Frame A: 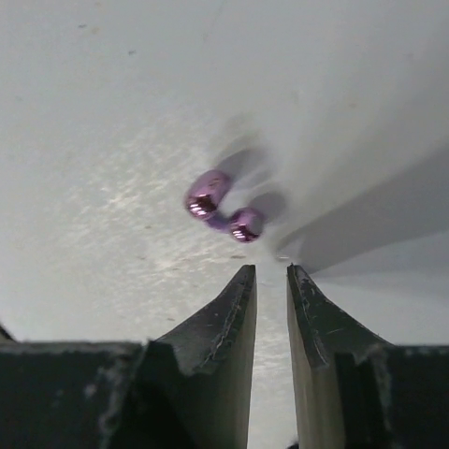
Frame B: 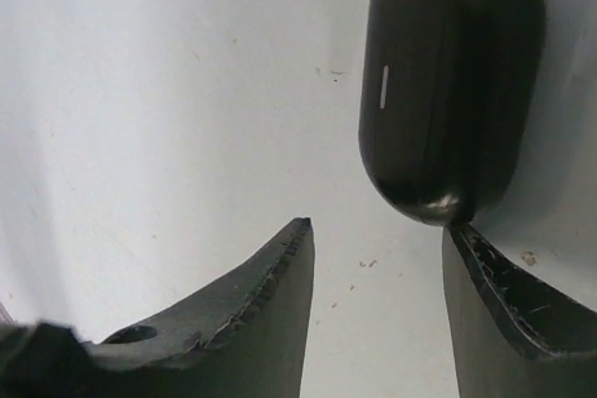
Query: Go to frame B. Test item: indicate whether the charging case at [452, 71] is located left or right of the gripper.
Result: right
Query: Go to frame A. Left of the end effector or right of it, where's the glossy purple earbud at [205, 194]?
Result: left
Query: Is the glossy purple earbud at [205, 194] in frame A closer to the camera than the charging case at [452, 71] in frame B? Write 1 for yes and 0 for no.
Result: 0
